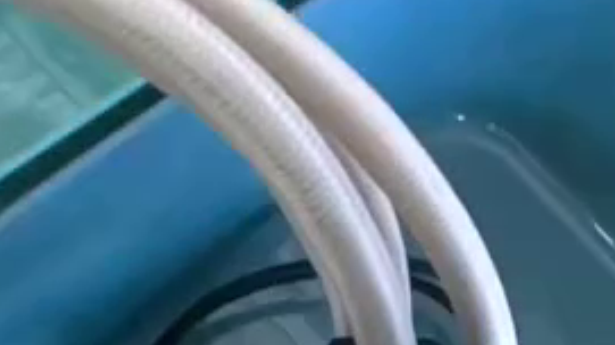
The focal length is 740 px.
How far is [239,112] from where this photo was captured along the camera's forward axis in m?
0.08

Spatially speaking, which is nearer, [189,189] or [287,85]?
[287,85]

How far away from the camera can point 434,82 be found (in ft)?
0.97

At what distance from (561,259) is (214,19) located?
258 mm

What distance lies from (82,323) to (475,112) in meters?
0.18

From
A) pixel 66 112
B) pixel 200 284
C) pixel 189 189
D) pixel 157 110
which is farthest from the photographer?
pixel 66 112

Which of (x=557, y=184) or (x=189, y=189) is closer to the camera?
(x=189, y=189)

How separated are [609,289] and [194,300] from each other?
0.17 m

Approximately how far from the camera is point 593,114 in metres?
0.29

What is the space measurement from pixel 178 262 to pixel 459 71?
134 millimetres

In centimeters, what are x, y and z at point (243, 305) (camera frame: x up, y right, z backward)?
(-5.2, -2.5, -28.3)

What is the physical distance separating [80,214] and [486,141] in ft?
0.63

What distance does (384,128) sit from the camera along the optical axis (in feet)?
0.28

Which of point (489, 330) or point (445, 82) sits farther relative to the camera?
point (445, 82)

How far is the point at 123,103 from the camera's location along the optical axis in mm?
188

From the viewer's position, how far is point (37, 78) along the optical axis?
0.32 m

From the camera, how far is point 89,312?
23.5 centimetres

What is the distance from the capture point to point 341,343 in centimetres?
10.2

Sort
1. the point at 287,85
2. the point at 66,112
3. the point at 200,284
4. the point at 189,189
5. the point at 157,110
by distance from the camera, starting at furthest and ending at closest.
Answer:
the point at 66,112 → the point at 200,284 → the point at 189,189 → the point at 157,110 → the point at 287,85

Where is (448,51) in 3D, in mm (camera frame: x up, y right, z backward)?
(45, 53, -282)

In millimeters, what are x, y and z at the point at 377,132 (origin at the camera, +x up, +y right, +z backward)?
(4, 8, -85)

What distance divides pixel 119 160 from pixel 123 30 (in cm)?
10.9

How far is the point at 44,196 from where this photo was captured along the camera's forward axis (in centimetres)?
17.2
